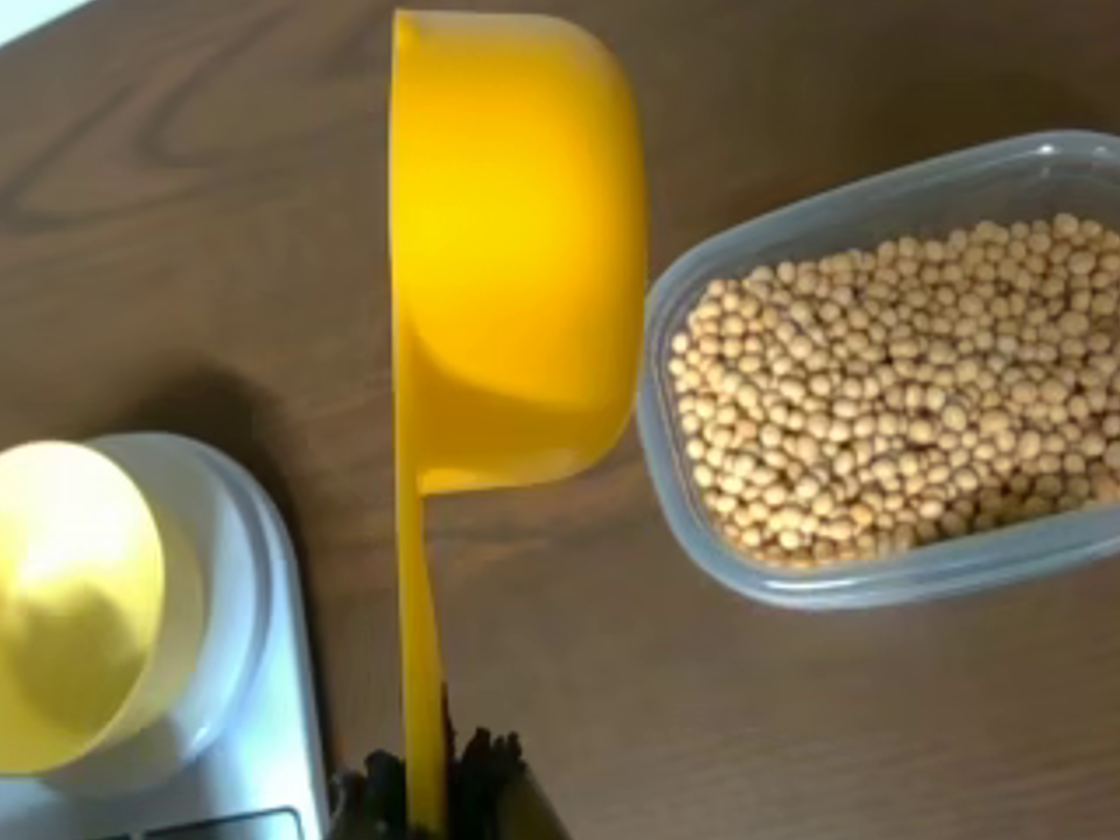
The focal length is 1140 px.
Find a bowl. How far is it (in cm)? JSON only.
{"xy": [1093, 176], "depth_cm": 31.6}
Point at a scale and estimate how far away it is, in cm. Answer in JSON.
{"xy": [197, 796], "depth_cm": 42.7}
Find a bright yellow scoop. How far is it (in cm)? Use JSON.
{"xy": [516, 176], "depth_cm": 10.6}
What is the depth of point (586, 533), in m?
0.417
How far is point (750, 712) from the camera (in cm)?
37.9
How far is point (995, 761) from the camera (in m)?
0.348
